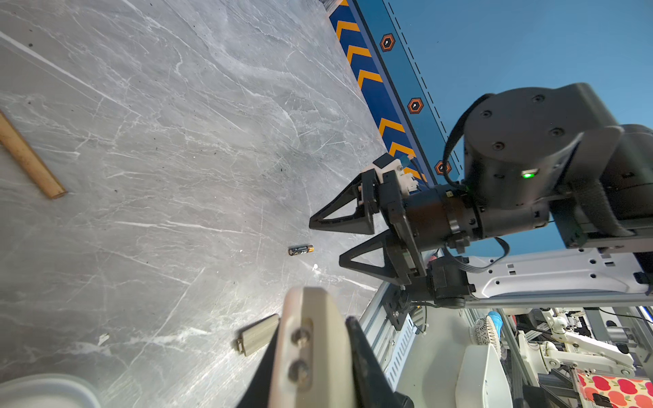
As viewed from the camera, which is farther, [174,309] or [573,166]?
[174,309]

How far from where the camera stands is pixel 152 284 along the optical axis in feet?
0.71

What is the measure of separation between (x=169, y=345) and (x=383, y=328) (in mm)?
364

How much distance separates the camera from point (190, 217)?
0.849 ft

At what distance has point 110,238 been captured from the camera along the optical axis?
207 mm

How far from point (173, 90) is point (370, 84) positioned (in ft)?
2.07

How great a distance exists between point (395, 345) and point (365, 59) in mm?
752

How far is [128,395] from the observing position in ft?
0.61

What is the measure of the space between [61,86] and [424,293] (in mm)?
604

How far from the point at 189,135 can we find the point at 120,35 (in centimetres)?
12.4

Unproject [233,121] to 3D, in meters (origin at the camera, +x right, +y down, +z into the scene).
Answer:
(-0.124, -0.108, 0.338)

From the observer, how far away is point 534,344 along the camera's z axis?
3.507 feet

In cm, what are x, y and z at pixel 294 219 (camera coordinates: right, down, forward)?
(-3.8, 2.9, 36.5)

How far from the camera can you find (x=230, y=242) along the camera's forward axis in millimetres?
282

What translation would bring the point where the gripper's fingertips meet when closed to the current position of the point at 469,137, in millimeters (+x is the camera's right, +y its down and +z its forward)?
(103, -90, 60)

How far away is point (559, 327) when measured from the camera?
97.2 centimetres

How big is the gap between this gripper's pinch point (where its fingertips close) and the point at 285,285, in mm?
238

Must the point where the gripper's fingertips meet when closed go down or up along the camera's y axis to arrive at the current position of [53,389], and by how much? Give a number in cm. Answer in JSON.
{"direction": "down", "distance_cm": 4.2}

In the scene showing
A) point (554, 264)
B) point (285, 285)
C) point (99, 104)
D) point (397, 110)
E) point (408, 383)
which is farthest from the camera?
point (397, 110)

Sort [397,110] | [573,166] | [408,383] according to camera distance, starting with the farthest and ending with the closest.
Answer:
[397,110], [408,383], [573,166]

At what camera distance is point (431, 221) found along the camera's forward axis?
21.2 centimetres

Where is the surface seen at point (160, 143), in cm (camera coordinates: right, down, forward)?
(-17.8, -6.0, 25.9)

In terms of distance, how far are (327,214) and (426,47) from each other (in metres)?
0.64

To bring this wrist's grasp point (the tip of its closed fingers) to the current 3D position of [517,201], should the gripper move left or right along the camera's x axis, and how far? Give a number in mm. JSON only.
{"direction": "right", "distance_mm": 139}

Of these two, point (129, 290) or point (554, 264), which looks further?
point (554, 264)

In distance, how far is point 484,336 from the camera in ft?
2.25

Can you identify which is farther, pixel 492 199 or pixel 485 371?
pixel 485 371
